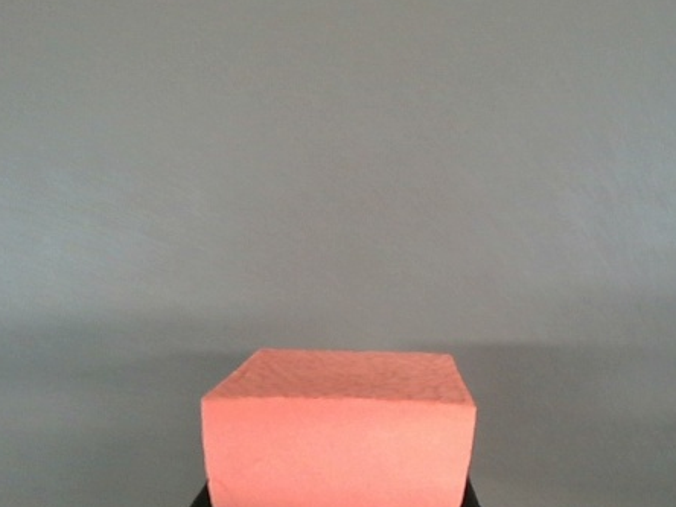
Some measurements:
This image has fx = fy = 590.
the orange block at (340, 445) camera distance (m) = 0.121
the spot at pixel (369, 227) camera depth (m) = 0.275
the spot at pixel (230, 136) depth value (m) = 0.284
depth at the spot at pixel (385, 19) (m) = 0.278
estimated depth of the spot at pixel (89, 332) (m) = 0.289
